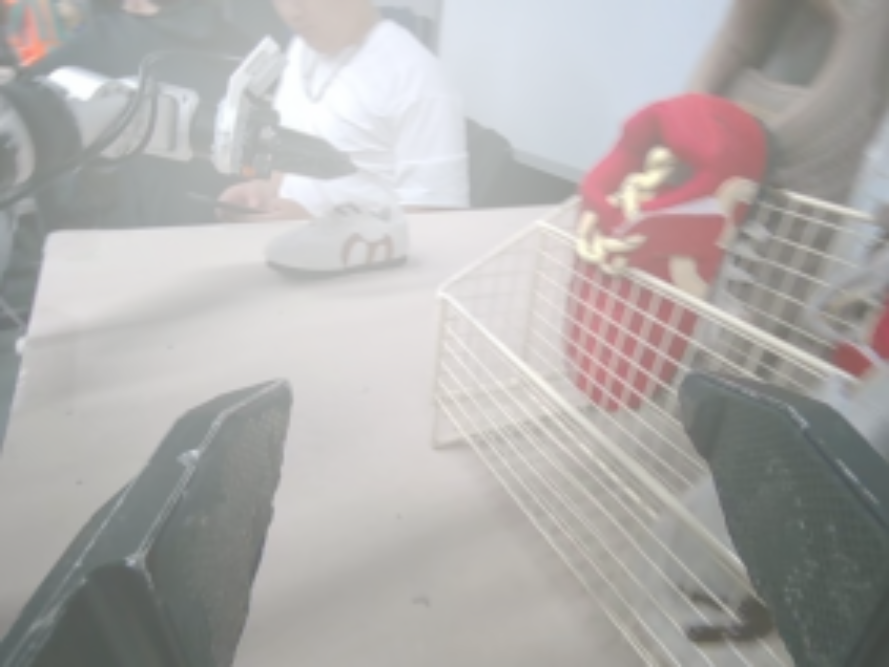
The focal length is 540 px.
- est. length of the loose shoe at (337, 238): 0.148 meters.
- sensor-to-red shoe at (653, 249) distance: 0.238 meters.
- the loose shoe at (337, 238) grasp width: 0.071 meters.
